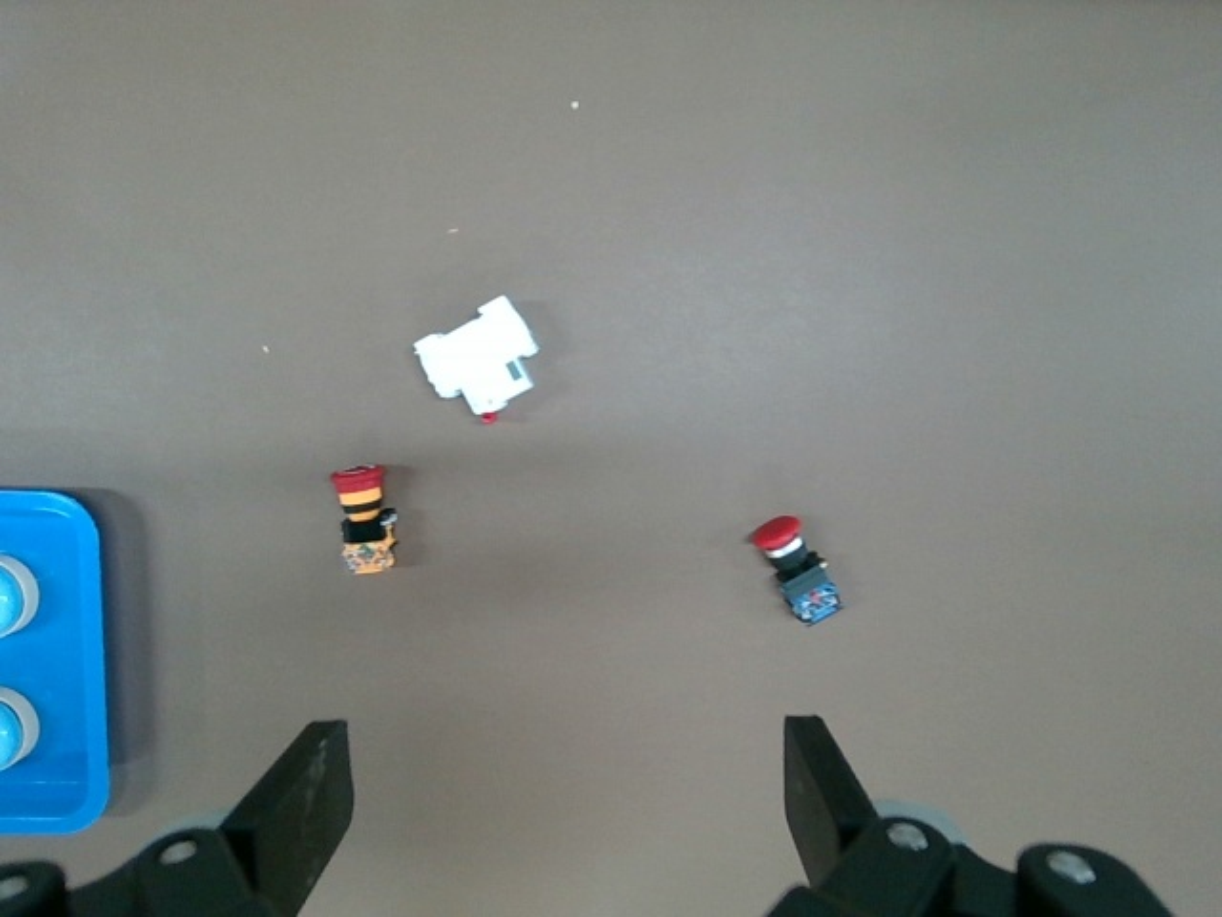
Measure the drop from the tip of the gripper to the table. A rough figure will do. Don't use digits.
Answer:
Four hundred seven millimetres
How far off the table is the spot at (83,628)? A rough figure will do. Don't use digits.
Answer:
Thirty-two millimetres
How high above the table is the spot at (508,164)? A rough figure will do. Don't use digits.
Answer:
Zero millimetres
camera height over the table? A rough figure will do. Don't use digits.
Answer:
Five hundred sixty-four millimetres
